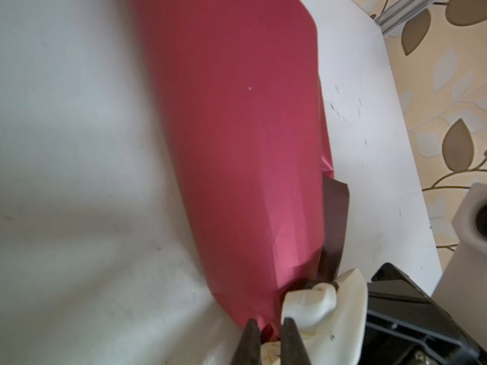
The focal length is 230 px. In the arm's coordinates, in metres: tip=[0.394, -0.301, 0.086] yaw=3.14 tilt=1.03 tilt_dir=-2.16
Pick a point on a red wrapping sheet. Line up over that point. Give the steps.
Red wrapping sheet: at (231, 55)
Spot straight below the gripper: (195, 317)
Error right in the image ≈ -0.034 m (measured in the arm's xy plane; from this camera angle, the point appears right of the landing spot)
Error up in the image ≈ 0.104 m
Image right, in the arm's axes = (cos(yaw), sin(yaw)) = (cos(3.14), sin(3.14)) = (-1.000, 0.002)
Image up, in the arm's axes = (-sin(yaw), cos(yaw)) = (-0.002, -1.000)
Move = error right * image right + error up * image up = -0.034 * (-1.000, 0.002) + 0.104 * (-0.002, -1.000) = (0.034, -0.104) m
New position = tip + move = (0.394, -0.301) + (0.034, -0.104) = (0.428, -0.405) m
Length of the move = sqrt(0.034^2 + (-0.104)^2) = 0.109 m
Already lined up (within 0.02 m)? 0.109 >= 0.02, so no
